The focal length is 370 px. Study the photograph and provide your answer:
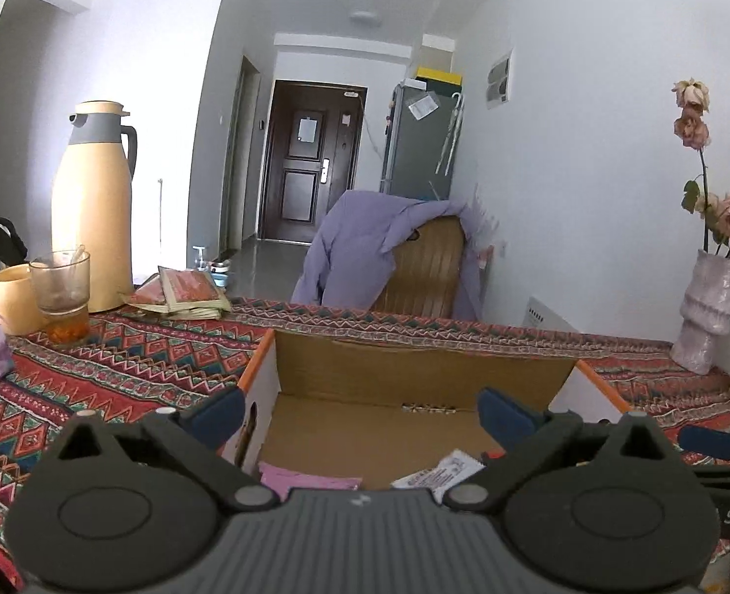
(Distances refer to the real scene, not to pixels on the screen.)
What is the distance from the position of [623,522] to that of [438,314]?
1.151 meters

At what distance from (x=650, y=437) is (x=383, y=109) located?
4.777 metres

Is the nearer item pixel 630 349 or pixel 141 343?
pixel 141 343

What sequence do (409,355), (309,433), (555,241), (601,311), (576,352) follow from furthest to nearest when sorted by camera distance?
(555,241), (601,311), (576,352), (409,355), (309,433)

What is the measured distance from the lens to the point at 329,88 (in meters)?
4.104

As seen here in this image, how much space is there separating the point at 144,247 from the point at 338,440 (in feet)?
8.996

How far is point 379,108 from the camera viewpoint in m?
4.194

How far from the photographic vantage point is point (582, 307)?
1.149 metres

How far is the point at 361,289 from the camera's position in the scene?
1132 mm

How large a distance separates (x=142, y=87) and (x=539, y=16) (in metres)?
2.672

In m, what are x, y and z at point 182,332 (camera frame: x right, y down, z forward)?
(-0.236, 0.045, 0.436)

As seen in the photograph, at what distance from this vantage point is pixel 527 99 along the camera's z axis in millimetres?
1580

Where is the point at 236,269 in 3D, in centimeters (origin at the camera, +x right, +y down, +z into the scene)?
(-118.8, -25.3, 325.7)

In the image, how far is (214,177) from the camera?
283.6 cm

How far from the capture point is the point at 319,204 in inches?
179.44

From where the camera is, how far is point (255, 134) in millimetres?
3798

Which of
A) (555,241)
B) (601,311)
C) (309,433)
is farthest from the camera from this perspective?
(555,241)

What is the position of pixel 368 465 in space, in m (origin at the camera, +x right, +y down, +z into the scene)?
(0.003, 0.137, 0.277)

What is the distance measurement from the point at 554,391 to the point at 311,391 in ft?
0.870

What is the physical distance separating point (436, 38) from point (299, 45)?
167.4 cm

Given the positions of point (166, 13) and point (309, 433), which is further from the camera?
point (166, 13)

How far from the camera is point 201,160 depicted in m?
2.452

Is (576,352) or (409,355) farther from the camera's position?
(576,352)
